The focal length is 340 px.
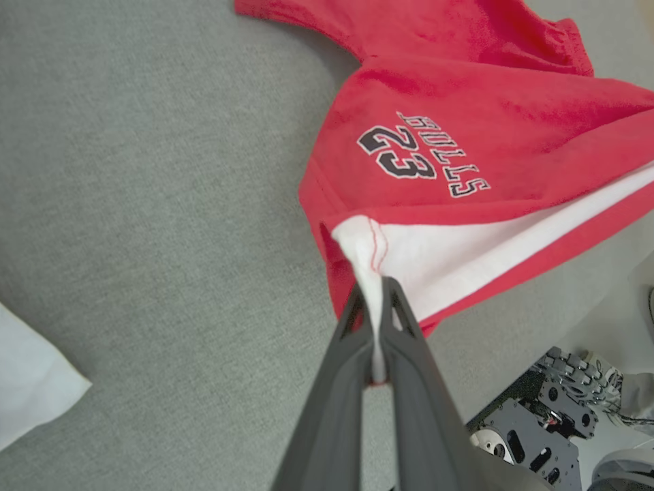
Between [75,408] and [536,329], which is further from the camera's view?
[536,329]

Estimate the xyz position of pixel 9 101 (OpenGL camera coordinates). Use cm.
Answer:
(-18.1, 8.2, -20.0)

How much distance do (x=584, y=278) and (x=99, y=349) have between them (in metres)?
0.371

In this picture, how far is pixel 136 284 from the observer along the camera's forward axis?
20.0 cm

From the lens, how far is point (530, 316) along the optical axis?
0.261 meters

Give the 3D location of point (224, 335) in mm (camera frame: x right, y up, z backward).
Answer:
(-59, -53, -206)

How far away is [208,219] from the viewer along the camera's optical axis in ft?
0.696

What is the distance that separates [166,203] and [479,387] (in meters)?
0.250

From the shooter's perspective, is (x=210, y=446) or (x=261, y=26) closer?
(x=210, y=446)

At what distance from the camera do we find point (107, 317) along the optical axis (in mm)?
195

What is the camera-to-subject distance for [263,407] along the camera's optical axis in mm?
208

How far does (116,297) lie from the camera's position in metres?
0.197

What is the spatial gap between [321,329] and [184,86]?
18.0cm

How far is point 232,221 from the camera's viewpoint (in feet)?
0.705

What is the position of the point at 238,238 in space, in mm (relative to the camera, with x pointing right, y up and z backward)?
(-54, 4, -214)

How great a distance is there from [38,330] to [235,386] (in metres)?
0.106

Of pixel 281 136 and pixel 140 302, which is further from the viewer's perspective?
pixel 281 136

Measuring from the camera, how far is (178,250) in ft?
0.677

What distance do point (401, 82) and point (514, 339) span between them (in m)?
0.216

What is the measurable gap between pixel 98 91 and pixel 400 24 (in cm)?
21.8

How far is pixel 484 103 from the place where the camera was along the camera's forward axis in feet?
0.777
